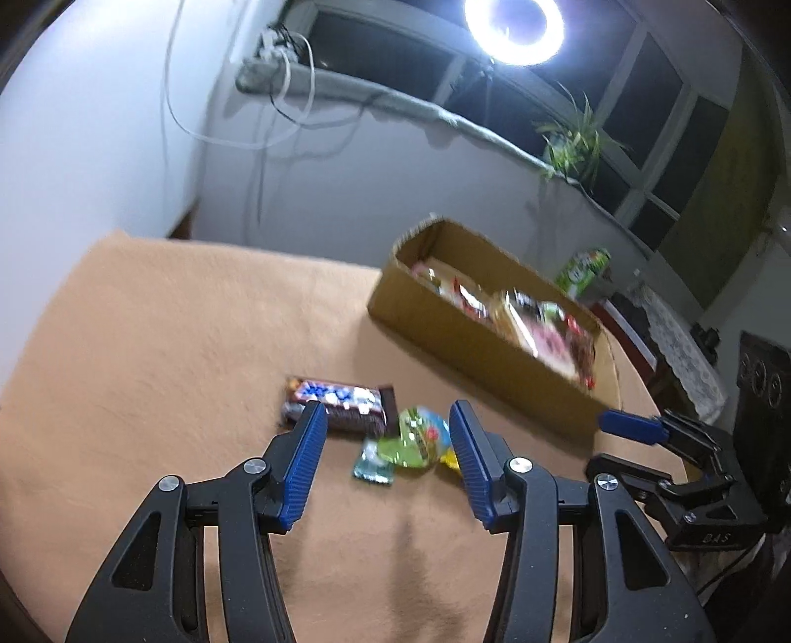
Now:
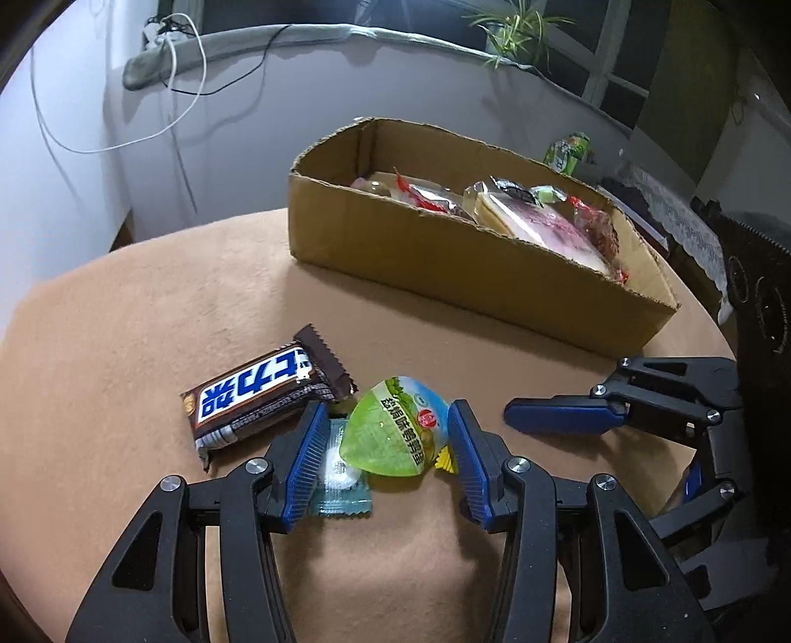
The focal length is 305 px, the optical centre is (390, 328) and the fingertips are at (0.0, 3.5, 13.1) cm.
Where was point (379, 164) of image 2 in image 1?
[435, 251]
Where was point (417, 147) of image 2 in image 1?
[467, 249]
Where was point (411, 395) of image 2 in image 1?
[423, 418]
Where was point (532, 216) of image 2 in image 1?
[535, 327]
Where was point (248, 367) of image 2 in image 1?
[340, 384]
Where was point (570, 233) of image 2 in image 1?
[559, 345]
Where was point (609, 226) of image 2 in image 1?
[591, 345]
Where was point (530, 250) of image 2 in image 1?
[524, 356]
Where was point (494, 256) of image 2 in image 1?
[501, 354]
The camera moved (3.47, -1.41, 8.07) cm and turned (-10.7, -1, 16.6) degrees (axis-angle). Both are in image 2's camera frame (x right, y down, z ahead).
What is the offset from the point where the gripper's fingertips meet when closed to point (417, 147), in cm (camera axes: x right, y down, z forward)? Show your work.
Match in image 1: (467, 249)
Lens distortion: large, but it mostly cancels out here
Corrected for the turn = (467, 249) rotated by (10.7, 1, -16.6) degrees = (442, 163)
Shift in x = 442 - 417 = 25 px
Pixels from centre = 442 - 390 = 52 px
Depth = (focal length * move right - pixels from centre * move ahead) / shift = (305 * 3.47 - 52 * 8.07) / 25 = (1058.35 - 419.64) / 25 = 638.71 / 25 = 25.5 cm
Right of the camera ~ 2.6 cm
Down from the camera ~ -17.4 cm
From the fingertips = (right, down, depth) - fingertips = (2.6, -17.4, 25.5) - (0.0, 3.5, 13.1) = (2.6, -20.9, 12.4) cm
Would closing now pinch that exact spot? no
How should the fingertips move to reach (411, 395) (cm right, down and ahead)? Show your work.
Match in image 1: (423, 418)
Lens distortion: small
Corrected for the turn = (423, 418) rotated by (10.7, 1, -16.6) degrees = (443, 346)
Shift in y = 346 - 395 = -49 px
Pixels from centre = 346 - 328 = 18 px
Depth = (focal length * move down - pixels from centre * move ahead) / shift = (305 * (-1.41) - 18 * 8.07) / (-49) = (-430.05 - 145.26) / (-49) = -575.31 / (-49) = 11.7 cm
Right of the camera = (x - centre x) * depth / focal length = (411 - 390) * 11.7 / 305 = 0.8 cm
Down from the camera = (y - centre y) * depth / focal length = (395 - 328) * 11.7 / 305 = 2.6 cm
From the fingertips = (right, down, depth) - fingertips = (0.8, 2.6, 11.7) - (0.0, 3.5, 13.1) = (0.8, -0.9, -1.4) cm
Would closing now pinch that exact spot? maybe
